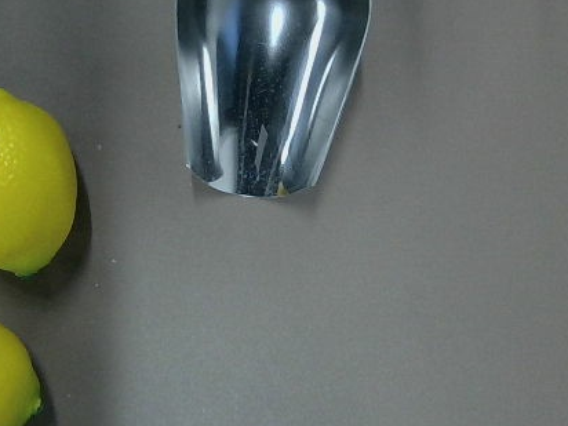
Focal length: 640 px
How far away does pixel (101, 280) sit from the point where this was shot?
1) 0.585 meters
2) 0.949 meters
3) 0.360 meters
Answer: 3
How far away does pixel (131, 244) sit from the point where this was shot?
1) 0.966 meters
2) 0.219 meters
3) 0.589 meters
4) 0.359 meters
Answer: 4
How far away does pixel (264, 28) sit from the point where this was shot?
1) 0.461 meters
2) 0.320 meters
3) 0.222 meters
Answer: 2
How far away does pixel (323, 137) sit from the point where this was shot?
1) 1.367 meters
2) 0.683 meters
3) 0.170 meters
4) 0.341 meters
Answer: 4
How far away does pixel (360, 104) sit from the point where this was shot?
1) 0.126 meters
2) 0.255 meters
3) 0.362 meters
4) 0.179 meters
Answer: 3
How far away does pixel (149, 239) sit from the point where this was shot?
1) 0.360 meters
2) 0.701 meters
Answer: 1
